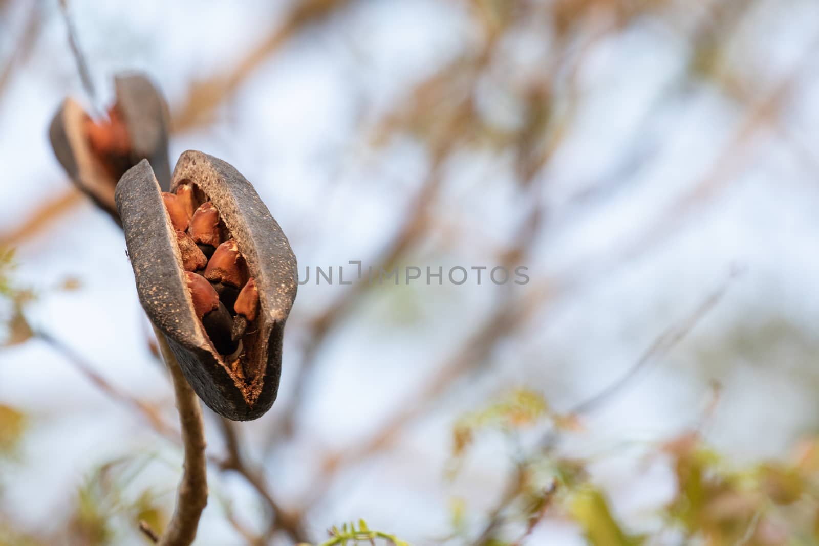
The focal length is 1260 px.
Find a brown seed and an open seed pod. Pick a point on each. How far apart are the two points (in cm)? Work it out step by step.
Brown seed: at (211, 312), depth ≈ 49.1 cm
Open seed pod: at (195, 298), depth ≈ 48.7 cm
Gap across the image ≈ 0.8 cm
Depth gap = 49.1 − 48.7 = 0.4 cm
Distance = √(gap across the image² + depth gap²) = √(0.8² + 0.4²) = 0.9 cm
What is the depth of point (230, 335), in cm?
49.4
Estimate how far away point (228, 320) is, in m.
0.496
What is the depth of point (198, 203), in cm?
53.5
